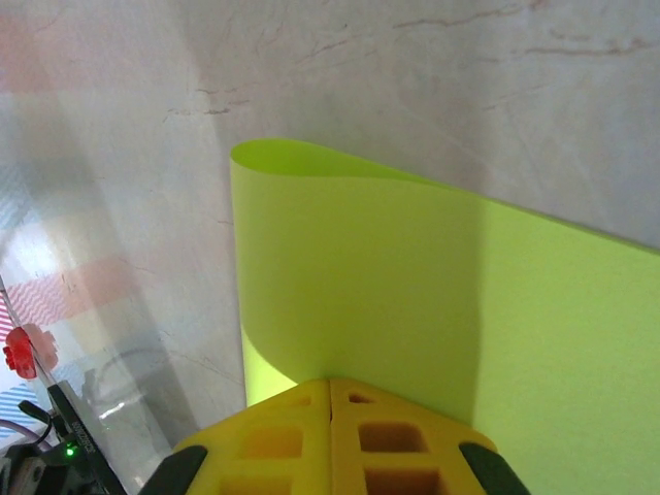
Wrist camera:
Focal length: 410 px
Question: How far back from the lens is the point at <219, 364>?
Answer: About 134 mm

Question: Please report the distance between the lens and the point at <57, 420>.
Answer: About 435 mm

Question: Check which of the point at <583, 108> and the point at <303, 268> is farther from the camera.
Answer: The point at <303, 268>

Question: Would you say the point at <320, 277> lies more than 200 mm from where the camera is? Reply YES or NO.
Answer: NO

Question: Find the depth of the point at <55, 206>.
Answer: About 219 mm

Question: Need depth of the point at <129, 304> from the camera.
Answer: About 181 mm

Question: Taking depth into account, what's the distance between the point at <129, 304> and the point at <55, 206>?
Answer: About 86 mm

